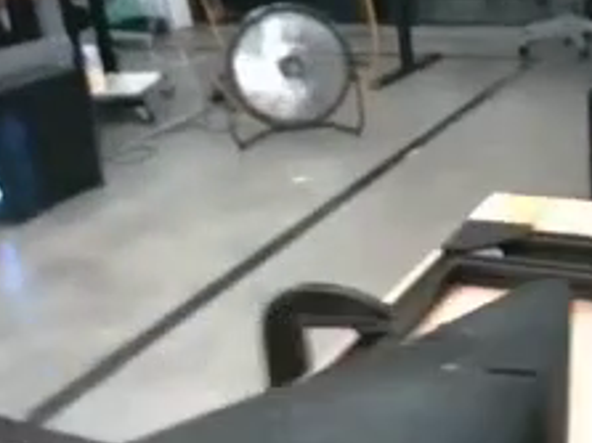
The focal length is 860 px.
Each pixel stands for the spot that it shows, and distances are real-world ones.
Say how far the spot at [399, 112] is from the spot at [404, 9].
0.77 m or so.

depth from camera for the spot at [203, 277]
Its depth is about 2.80 m.

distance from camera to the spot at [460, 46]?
It's about 4.86 m away.

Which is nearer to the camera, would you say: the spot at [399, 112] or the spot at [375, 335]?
The spot at [375, 335] is nearer.

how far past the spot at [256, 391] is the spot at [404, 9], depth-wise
2.37 m, approximately.

